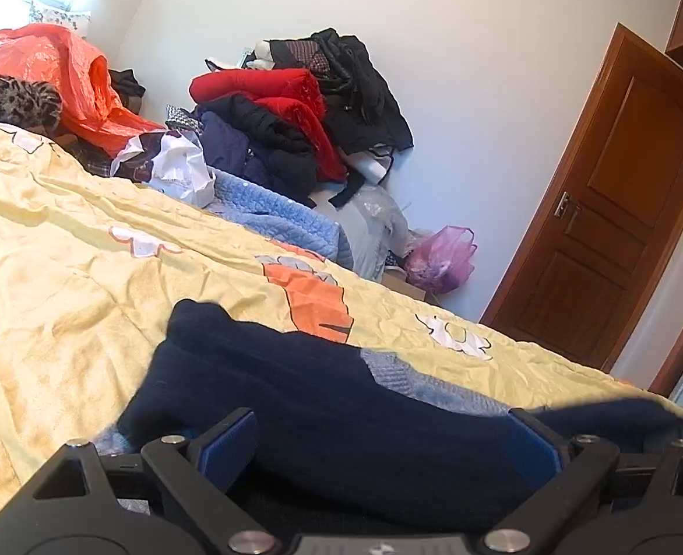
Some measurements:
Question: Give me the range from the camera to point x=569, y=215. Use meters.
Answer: 2.1 metres

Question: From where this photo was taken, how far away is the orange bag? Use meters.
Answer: 0.6 metres

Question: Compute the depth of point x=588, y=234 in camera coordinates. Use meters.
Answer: 2.1 metres

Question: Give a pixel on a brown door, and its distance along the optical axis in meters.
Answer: x=608, y=225, 2.0 metres

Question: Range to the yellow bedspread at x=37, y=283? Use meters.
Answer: 0.2 metres

